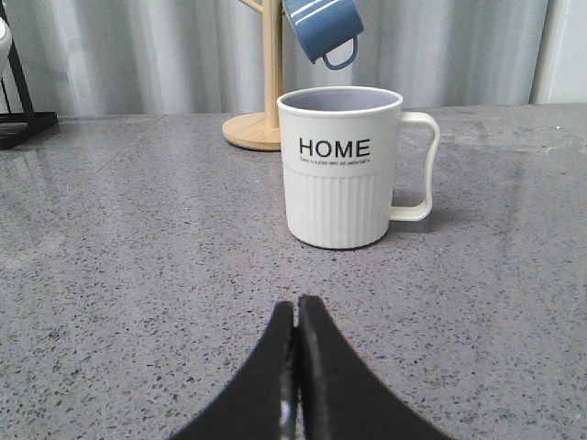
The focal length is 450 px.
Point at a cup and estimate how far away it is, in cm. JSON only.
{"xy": [339, 130], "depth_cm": 26.5}
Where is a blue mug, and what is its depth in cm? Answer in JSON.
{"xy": [323, 23], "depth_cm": 46.1}
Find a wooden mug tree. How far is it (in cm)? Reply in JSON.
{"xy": [251, 130], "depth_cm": 53.9}
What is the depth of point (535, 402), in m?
0.19
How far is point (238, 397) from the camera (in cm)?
7.3
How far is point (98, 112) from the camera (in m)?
0.70
